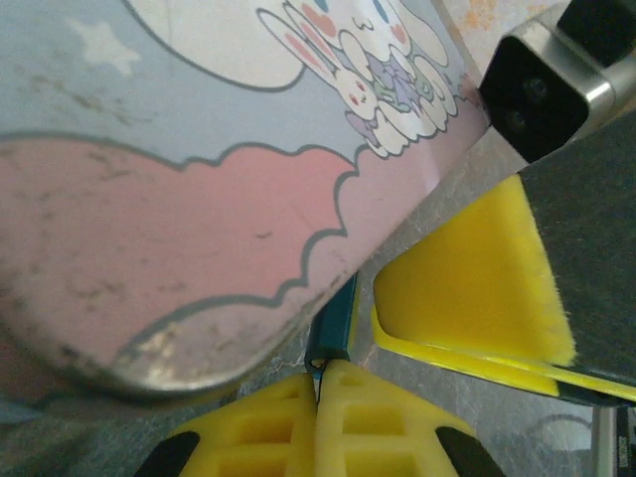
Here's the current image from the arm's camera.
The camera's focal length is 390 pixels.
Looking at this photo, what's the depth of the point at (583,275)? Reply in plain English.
The depth is 6.4 cm.
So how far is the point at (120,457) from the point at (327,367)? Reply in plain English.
Close to 5.2 cm.
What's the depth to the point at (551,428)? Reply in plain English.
Depth: 27.0 cm.
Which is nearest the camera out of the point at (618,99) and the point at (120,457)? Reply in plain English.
The point at (120,457) is nearer the lens.
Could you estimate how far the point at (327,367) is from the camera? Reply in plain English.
The point at (327,367) sits about 9.0 cm away.
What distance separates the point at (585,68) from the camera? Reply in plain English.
Around 11.8 cm.
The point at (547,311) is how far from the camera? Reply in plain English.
Somewhere near 6.3 cm.
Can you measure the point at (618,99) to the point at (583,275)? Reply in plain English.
They're about 9.0 cm apart.
